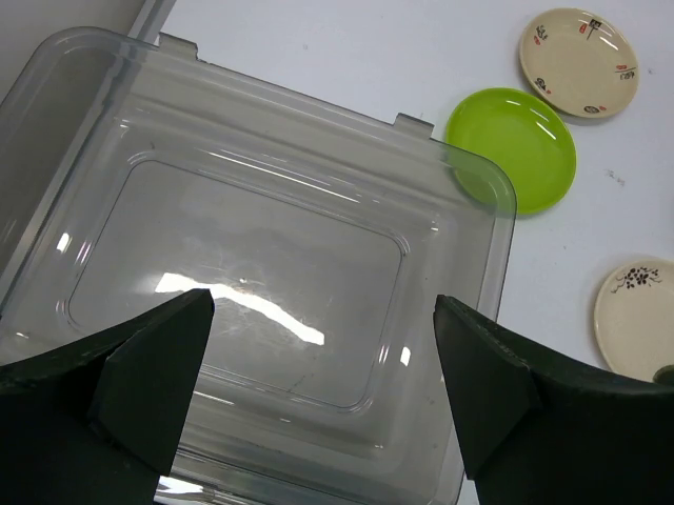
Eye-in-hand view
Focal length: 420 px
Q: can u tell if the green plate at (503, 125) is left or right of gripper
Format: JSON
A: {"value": "right"}
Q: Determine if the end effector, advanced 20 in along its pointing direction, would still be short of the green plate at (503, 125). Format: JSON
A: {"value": false}
